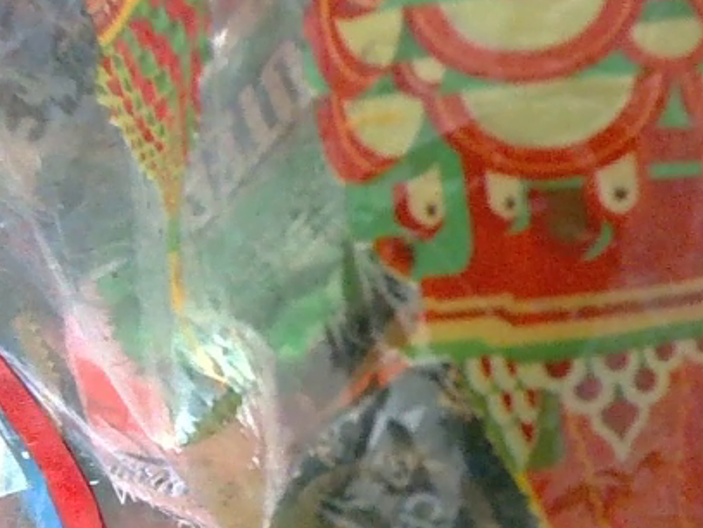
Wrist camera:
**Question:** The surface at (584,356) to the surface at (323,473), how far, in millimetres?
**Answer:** About 23 mm, straight-line.

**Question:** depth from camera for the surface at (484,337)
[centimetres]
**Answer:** The surface at (484,337) sits about 5.0 cm away.

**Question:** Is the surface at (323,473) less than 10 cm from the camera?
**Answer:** yes

